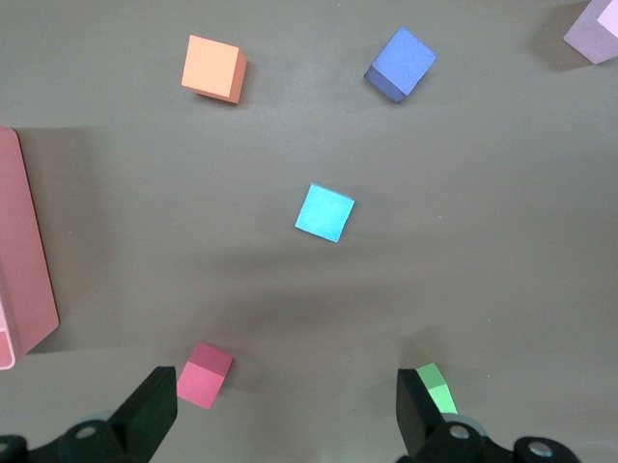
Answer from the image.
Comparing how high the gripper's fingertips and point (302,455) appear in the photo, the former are higher.
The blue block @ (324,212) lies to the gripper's right.
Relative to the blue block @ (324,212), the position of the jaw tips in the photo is lower.
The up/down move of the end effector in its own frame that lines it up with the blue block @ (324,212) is 63 millimetres up.
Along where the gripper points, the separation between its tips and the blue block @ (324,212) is 332 millimetres.
